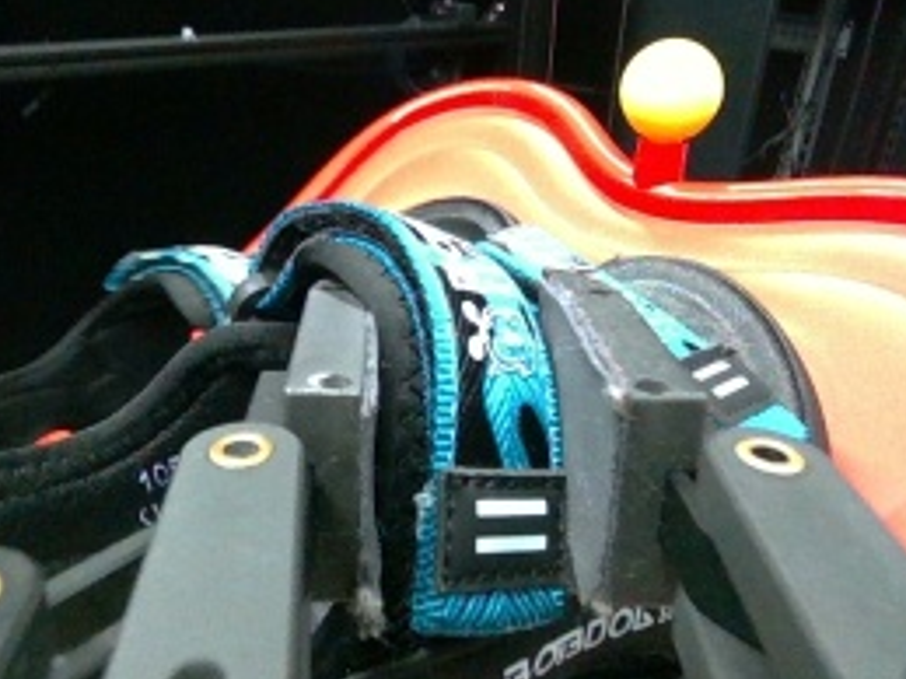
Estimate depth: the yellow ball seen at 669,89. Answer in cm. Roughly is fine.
Approx. 25 centimeters.

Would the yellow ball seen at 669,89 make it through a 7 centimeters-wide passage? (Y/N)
Y.

